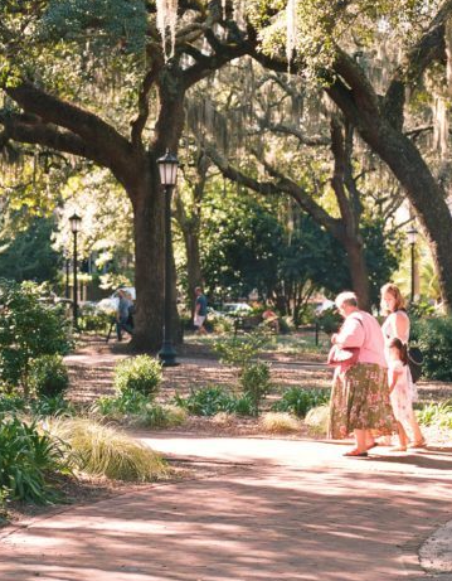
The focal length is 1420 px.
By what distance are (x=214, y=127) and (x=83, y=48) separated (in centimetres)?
1033

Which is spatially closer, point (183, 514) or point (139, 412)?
point (183, 514)

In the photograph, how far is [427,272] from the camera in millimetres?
78575

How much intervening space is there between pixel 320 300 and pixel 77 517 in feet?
206

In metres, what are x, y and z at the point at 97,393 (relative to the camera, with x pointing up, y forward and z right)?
(-1.52, 21.10, -1.90)

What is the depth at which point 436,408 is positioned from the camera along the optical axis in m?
17.8

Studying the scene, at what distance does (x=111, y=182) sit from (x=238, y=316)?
7.23 metres

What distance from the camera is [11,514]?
34.8 ft

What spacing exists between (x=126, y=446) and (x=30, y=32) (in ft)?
38.6

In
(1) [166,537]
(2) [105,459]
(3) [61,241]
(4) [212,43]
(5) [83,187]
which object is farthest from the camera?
(3) [61,241]

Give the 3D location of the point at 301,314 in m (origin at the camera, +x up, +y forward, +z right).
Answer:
(-0.99, 60.64, 3.20)

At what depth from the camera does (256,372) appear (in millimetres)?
18850

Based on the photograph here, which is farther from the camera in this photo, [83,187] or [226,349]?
[83,187]

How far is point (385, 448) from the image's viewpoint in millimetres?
15348

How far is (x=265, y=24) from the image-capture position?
23.6 meters

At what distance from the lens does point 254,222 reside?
199 feet

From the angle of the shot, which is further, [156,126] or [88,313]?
[88,313]

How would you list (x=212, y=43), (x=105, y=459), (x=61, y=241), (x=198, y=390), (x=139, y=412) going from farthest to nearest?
(x=61, y=241)
(x=212, y=43)
(x=198, y=390)
(x=139, y=412)
(x=105, y=459)

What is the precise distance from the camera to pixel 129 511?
10910 mm

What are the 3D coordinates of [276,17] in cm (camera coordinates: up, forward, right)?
(426, 2190, 79)

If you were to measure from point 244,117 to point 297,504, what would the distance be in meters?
24.9

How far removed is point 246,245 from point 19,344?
4429 cm

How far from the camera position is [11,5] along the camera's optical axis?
22.7 meters
